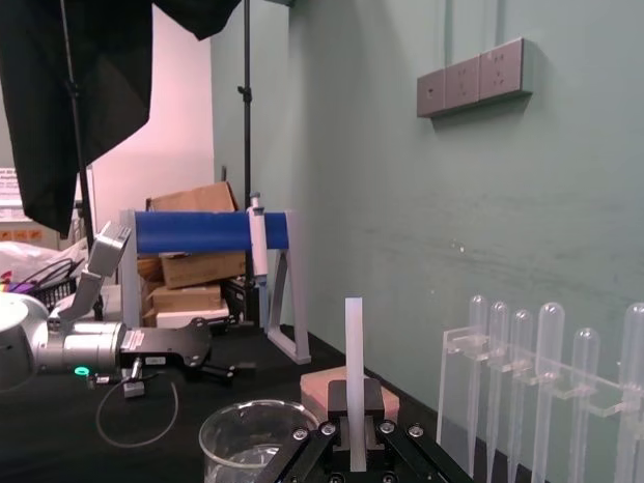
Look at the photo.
- Give the depth of the surface at (243,443) relative to the camera. (Unit: centimetres) Leave out the unit.
= 34.6
- Length of the straight line joining the surface at (102,61) and the surface at (492,335)? (Unit: centimetres) Leave out the unit.
= 131.5
- Report the depth value at the surface at (447,152). (Unit: centimetres) Leave out the unit.
= 88.3
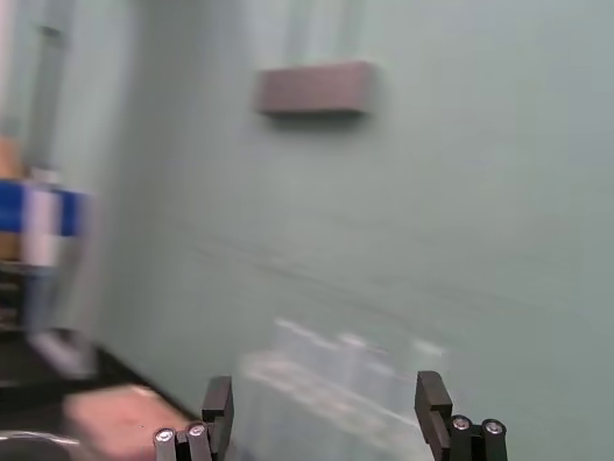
- Give the depth of the surface at (63,388) relative to the camera. (Unit: centimetres) Leave out the unit.
= 61.8
- Length of the straight line joining the surface at (35,455) and the surface at (63,388)? (Unit: centimetres) Leave out the unit.
= 34.5
- Report the depth value at the surface at (267,193). (Unit: centimetres) Leave out the unit.
= 94.7
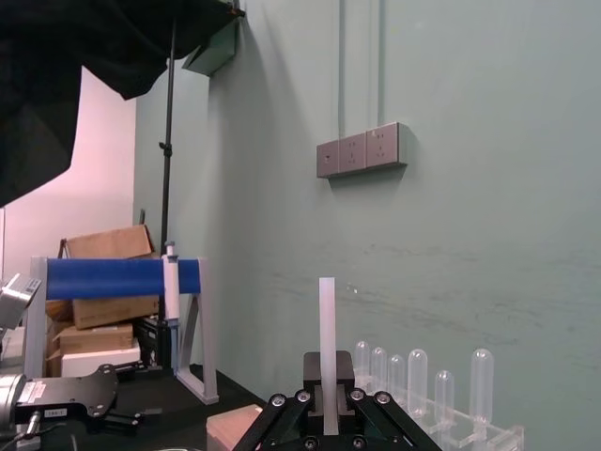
- Give the depth of the surface at (50,234) relative to the camera. (Unit: centimetres) Leave out the unit.
= 234.6
- Length of the straight line joining the surface at (317,32) and the surface at (50,234)? (Unit: centimetres) Leave out the unit.
= 219.0
- Report the depth value at the surface at (270,267). (Unit: centimetres) Leave out the unit.
= 120.0
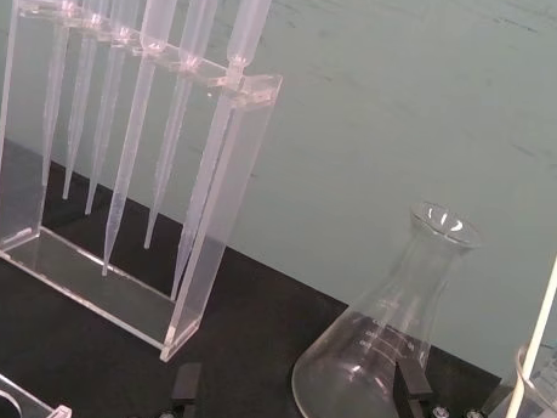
- Give the depth of the surface at (378,137) relative to the camera. (Unit: centimetres) Leave out the unit.
= 63.0
- Length of the straight line joining the surface at (130,174) and the surface at (420,357)? (Unit: centimetres) Leave out the unit.
= 20.2
- Report the depth value at the surface at (420,357). (Unit: centimetres) Leave out the unit.
= 27.4
